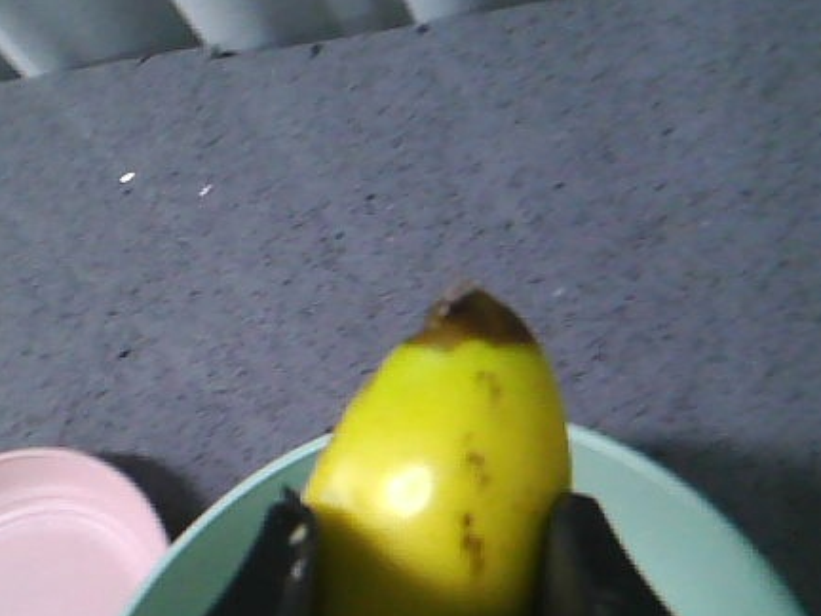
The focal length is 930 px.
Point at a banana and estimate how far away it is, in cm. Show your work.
Pixel: (441, 472)
Opposite edges: (320, 532), (540, 552)
Apparent size = sqrt((540 - 320)^2 + (552 - 532)^2) = 221 px
Physical size: about 2.4 cm
Distance from the camera = focal length * physical size / apparent size = 930 * 2.4 / 221 = 10.1 cm
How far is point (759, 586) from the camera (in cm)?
19.9
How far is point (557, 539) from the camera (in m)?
0.097
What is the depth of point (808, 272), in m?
0.333
